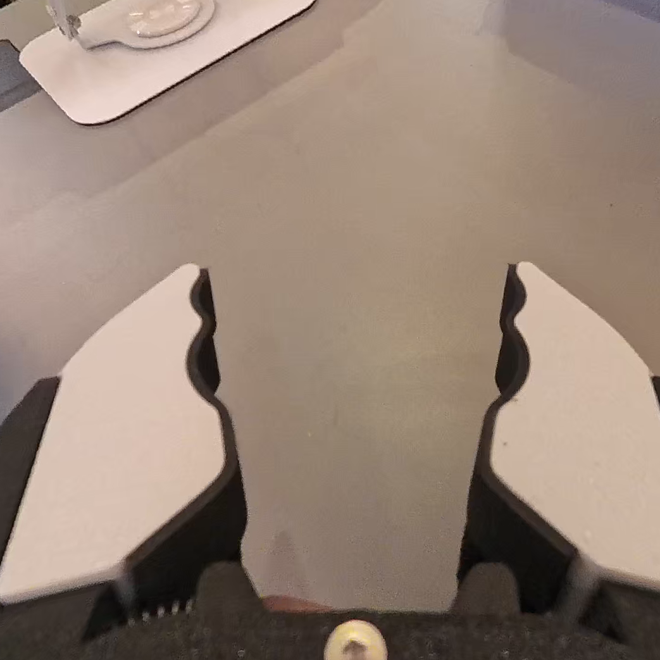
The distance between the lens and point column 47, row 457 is 7.8 centimeters.
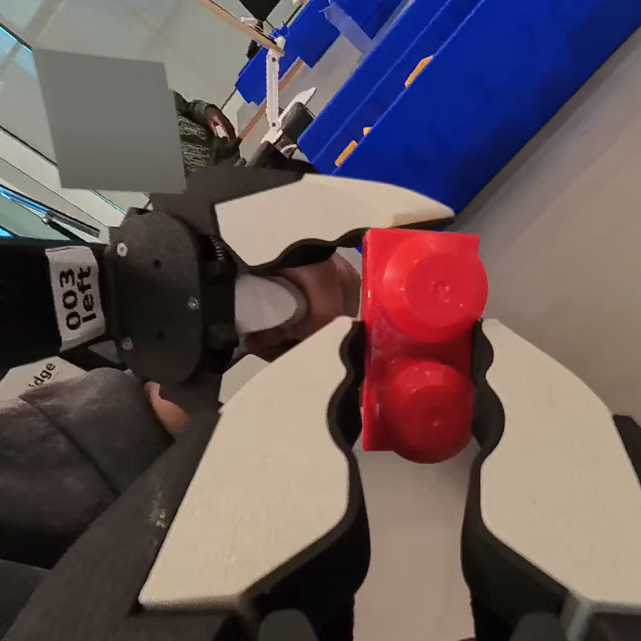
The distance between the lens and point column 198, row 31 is 467.4 centimeters.
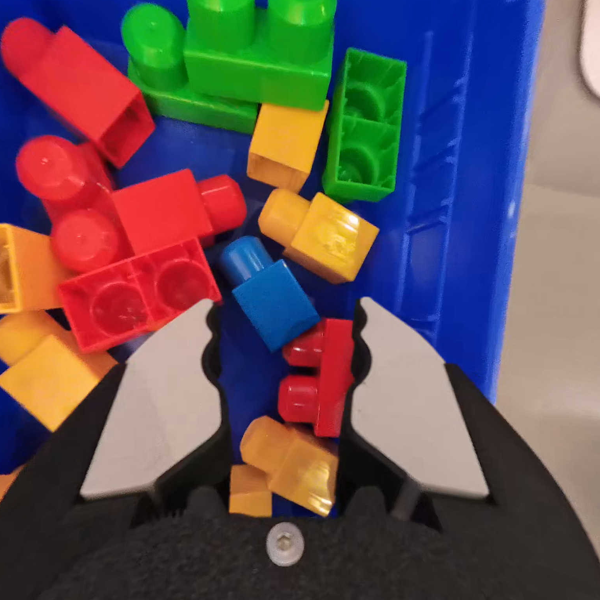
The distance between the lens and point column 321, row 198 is 16.5 centimeters.
